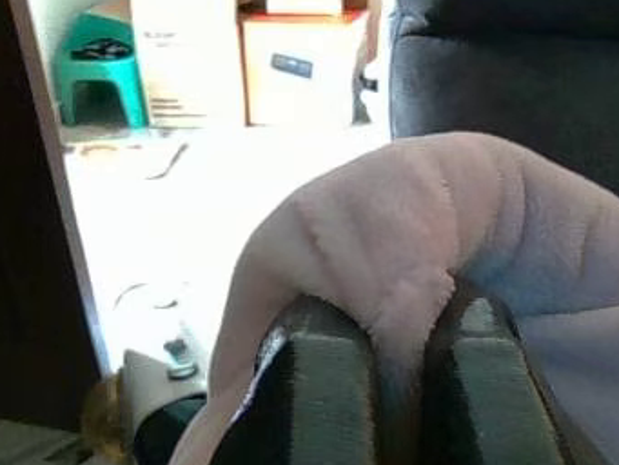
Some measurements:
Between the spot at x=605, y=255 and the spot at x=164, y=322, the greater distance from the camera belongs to the spot at x=164, y=322.
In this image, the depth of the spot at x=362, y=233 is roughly 8.8 cm.
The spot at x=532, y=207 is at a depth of 10.3 cm.
